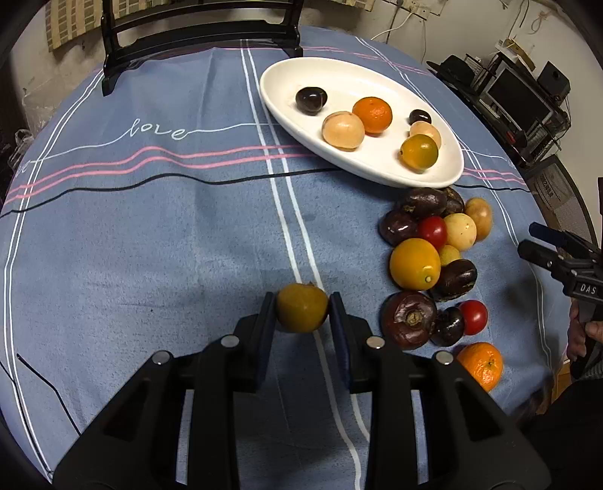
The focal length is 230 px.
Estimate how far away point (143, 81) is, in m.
0.23
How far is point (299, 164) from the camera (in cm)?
19.7
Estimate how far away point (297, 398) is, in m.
0.12
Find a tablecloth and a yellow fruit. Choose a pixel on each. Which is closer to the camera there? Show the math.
Tablecloth: pixel (158, 234), depth ~ 14.1 cm
Yellow fruit: pixel (302, 307), depth ~ 11.0 cm
Depths: 11.0 < 14.1
Answer: yellow fruit
